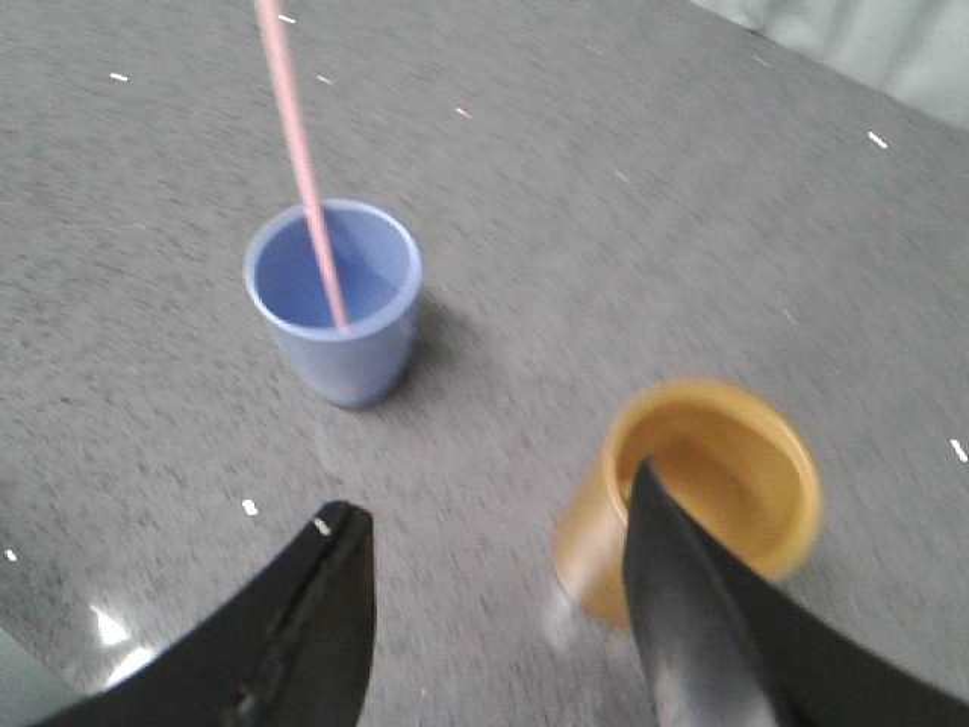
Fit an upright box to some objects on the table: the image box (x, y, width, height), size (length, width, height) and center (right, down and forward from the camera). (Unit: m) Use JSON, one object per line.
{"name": "blue cup", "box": [245, 200, 177, 209], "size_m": [0.077, 0.075, 0.107], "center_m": [-0.073, -0.020, 0.392]}

